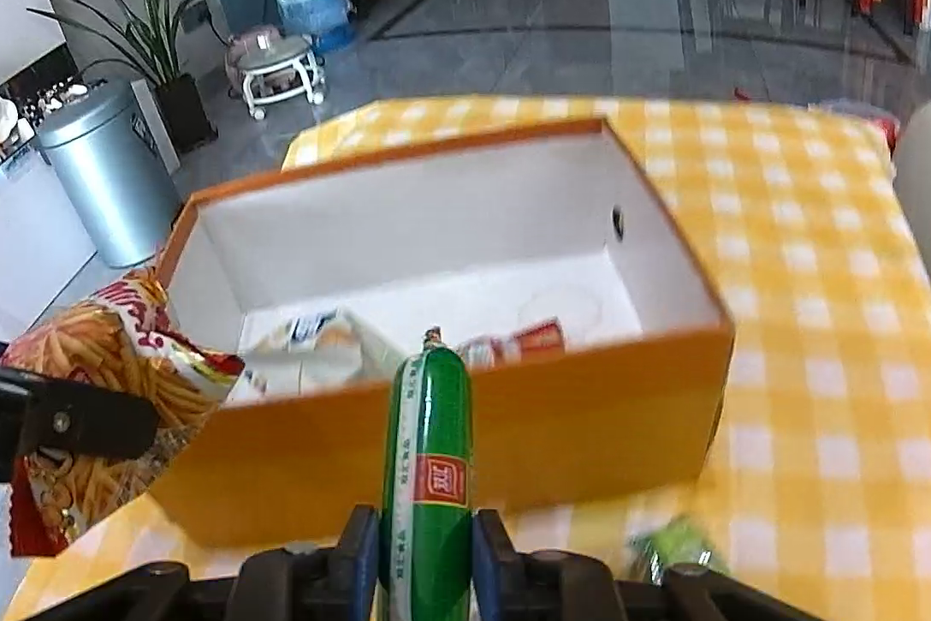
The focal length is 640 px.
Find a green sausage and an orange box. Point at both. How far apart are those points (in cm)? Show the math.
Green sausage: at (425, 516), depth ≈ 13.8 cm
Orange box: at (496, 234), depth ≈ 45.6 cm
Offset across the image ≈ 14.2 cm
Depth offset = 45.6 - 13.8 = 31.8 cm
Total distance = sqrt(offset across the image^2 + depth offset^2) = sqrt(14.2^2 + 31.8^2) = 34.8 cm
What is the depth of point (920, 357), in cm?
34.6
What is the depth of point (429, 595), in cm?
12.9
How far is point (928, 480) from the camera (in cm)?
28.9
